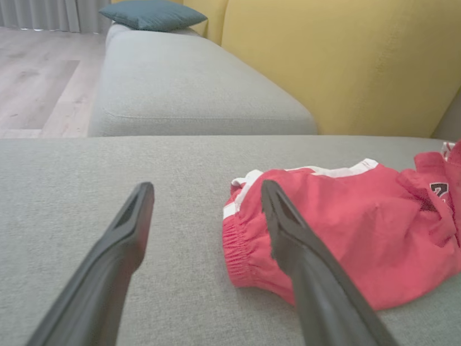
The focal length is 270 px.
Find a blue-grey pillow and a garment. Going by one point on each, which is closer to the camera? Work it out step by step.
Blue-grey pillow: at (154, 15), depth ~ 148.6 cm
Garment: at (387, 217), depth ~ 24.5 cm
Depths: 24.5 < 148.6
Closer: garment
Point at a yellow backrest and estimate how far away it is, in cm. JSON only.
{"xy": [363, 40], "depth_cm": 61.3}
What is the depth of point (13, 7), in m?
2.863
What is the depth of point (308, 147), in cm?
44.1
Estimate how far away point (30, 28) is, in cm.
300.3
